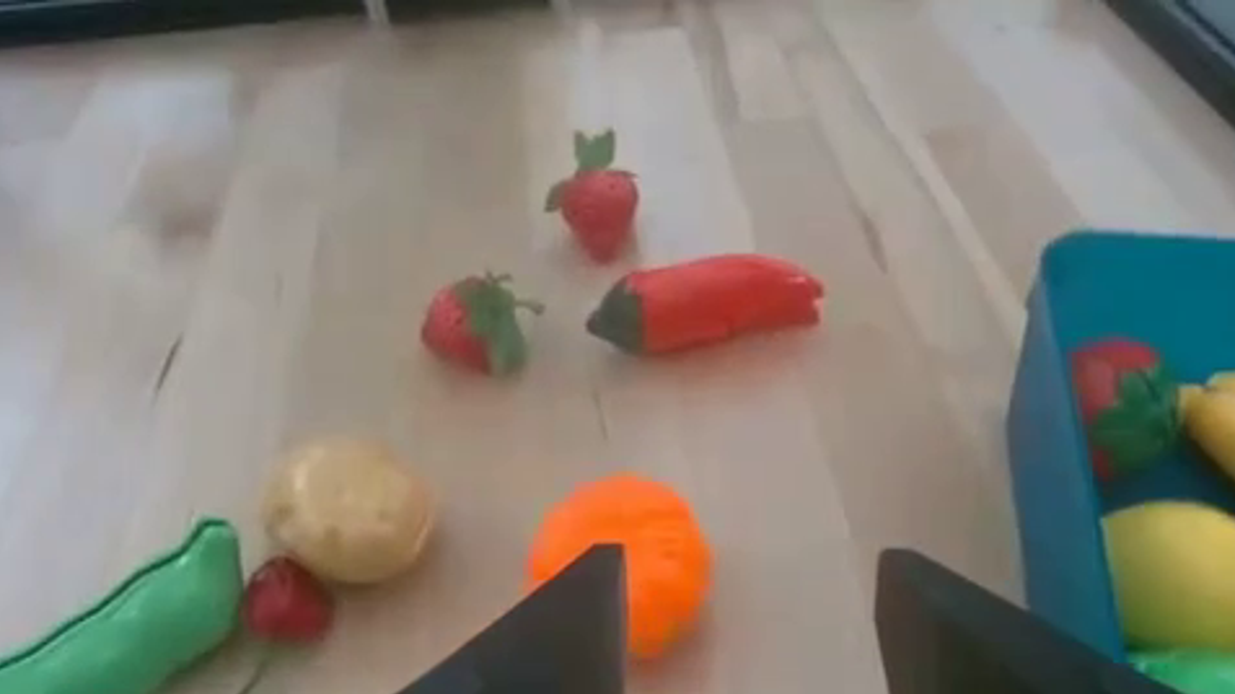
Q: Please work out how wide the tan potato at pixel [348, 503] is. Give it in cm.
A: Something like 4.9 centimeters.
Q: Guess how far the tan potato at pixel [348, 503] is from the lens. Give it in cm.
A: The tan potato at pixel [348, 503] sits about 24.0 centimeters away.
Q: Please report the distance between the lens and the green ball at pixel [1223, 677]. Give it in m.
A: Its depth is about 0.189 meters.
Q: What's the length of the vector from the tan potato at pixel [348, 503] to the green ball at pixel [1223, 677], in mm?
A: It comes to 229 millimeters.
